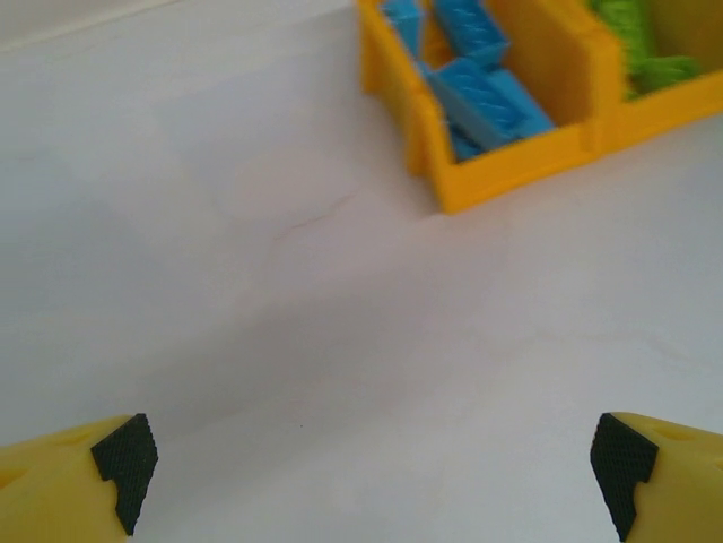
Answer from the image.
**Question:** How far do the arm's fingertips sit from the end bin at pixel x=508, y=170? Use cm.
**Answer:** ~22.9 centimetres.

